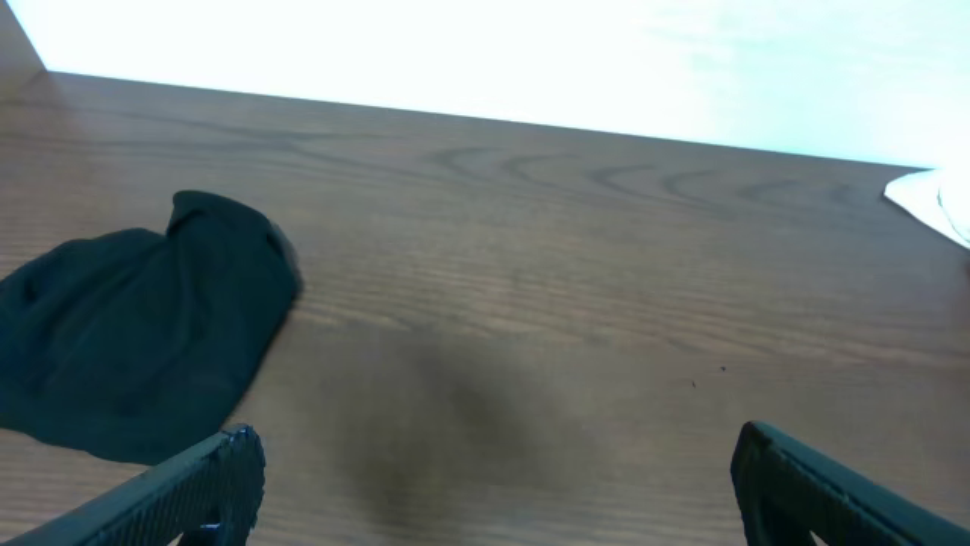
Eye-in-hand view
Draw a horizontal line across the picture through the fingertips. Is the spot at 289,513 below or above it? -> Below.
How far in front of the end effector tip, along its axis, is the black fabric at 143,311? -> 24.7 cm.
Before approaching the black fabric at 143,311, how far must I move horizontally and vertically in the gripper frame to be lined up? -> 26.1 cm to the left, then 11.6 cm down.
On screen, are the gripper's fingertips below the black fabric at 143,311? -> Yes.
